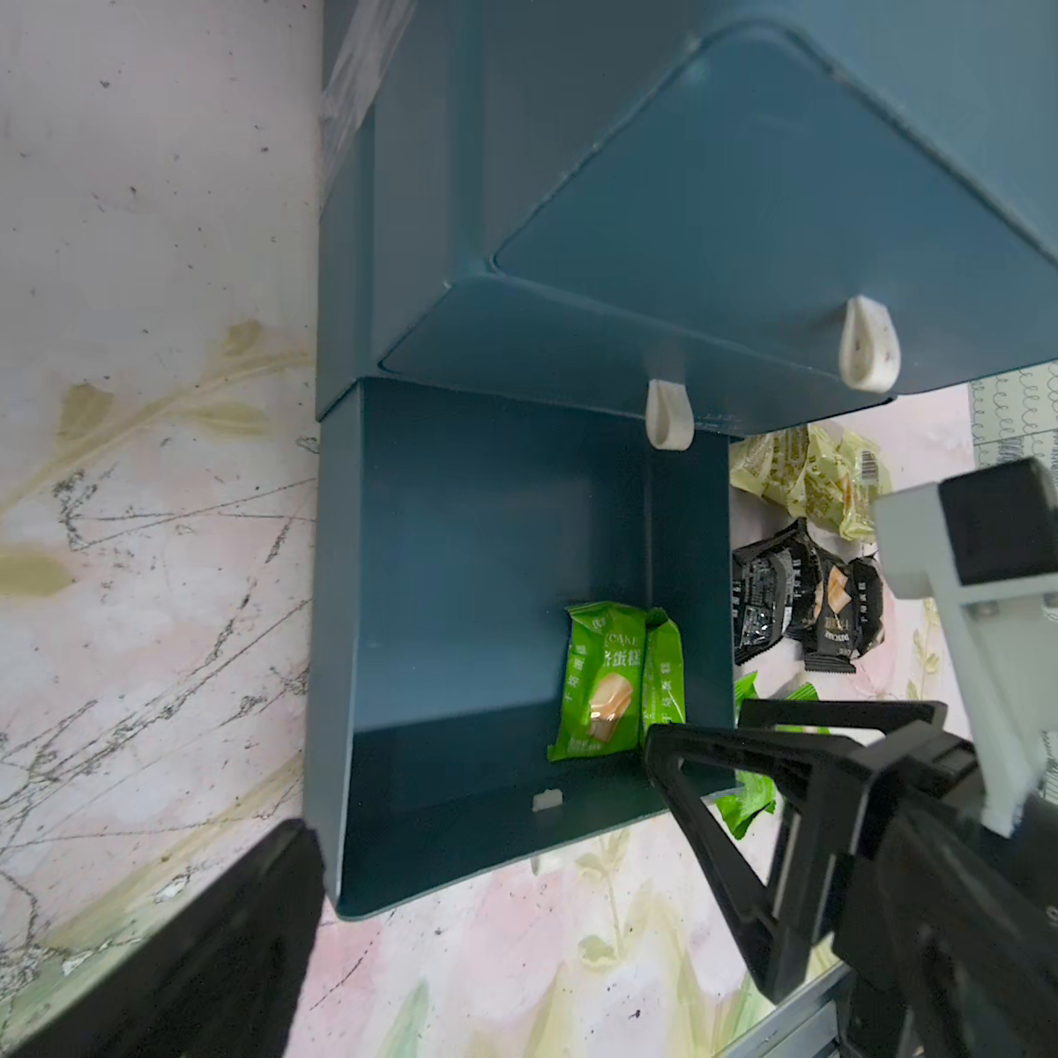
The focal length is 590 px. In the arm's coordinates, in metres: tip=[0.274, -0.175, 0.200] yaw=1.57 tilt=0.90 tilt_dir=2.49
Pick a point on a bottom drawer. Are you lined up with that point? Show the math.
Bottom drawer: at (495, 512)
Spot straight below the gripper: (329, 729)
Offset right in the image ≈ 0.065 m
Offset up in the image ≈ 0.090 m
Image right, in the arm's axes = (cos(yaw), sin(yaw)) = (cos(1.57), sin(1.57)) = (0.001, 1.000)
Image up, in the arm's axes = (-sin(yaw), cos(yaw)) = (-1.000, 0.001)
Move = offset right * image right + offset up * image up = 0.065 * (0.001, 1.000) + 0.090 * (-1.000, 0.001) = (-0.090, 0.065) m
Goal = tip + move = (0.274, -0.175) + (-0.090, 0.065) = (0.184, -0.110) m
Distance to move = sqrt((-0.090)^2 + 0.065^2) = 0.111 m
Lined up (within 0.02 m)? 0.111 >= 0.02, so no
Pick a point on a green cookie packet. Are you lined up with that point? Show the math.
Green cookie packet: at (607, 626)
Spot straight below the gripper: (329, 729)
Offset right in the image ≈ 0.122 m
Offset up in the image ≈ 0.039 m
Image right, in the arm's axes = (cos(yaw), sin(yaw)) = (cos(1.57), sin(1.57)) = (0.001, 1.000)
Image up, in the arm's axes = (-sin(yaw), cos(yaw)) = (-1.000, 0.001)
Move = offset right * image right + offset up * image up = 0.122 * (0.001, 1.000) + 0.039 * (-1.000, 0.001) = (-0.039, 0.122) m
Goal = tip + move = (0.274, -0.175) + (-0.039, 0.122) = (0.235, -0.053) m
Distance to move = sqrt((-0.039)^2 + 0.122^2) = 0.128 m
Lined up (within 0.02 m)? 0.128 >= 0.02, so no
